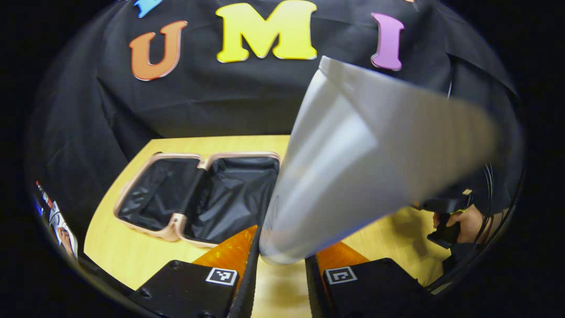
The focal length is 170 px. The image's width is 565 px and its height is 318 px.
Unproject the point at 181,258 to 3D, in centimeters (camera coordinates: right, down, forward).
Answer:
(-22.9, 25.5, 26.5)

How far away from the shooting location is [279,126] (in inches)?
25.80

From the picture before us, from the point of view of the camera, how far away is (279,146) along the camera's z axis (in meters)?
0.642

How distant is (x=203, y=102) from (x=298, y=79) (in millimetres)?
370

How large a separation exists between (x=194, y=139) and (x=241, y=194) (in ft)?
1.436

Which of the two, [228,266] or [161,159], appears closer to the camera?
[228,266]

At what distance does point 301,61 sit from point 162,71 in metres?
0.548

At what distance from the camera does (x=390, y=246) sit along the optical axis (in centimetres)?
30.2

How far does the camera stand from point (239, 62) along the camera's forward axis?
0.477m

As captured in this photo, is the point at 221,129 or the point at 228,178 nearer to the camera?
the point at 228,178

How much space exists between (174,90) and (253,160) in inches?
18.59

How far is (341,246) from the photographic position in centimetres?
9.9

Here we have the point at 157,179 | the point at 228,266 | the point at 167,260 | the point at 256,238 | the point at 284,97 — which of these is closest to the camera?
the point at 228,266

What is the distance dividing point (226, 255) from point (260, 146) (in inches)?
22.28

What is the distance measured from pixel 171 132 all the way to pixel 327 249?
80.2cm

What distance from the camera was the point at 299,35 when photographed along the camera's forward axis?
0.416m

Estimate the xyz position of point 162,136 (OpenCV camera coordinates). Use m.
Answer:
(-0.588, -0.121, 0.665)

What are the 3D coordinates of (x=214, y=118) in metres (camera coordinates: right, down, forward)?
(-0.274, -0.182, 0.619)

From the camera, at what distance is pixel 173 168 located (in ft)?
1.431

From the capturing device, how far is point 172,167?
43.9 cm

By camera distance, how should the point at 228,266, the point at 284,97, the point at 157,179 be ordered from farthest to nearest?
the point at 284,97
the point at 157,179
the point at 228,266

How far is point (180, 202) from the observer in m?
0.339

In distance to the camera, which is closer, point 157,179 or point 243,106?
point 157,179
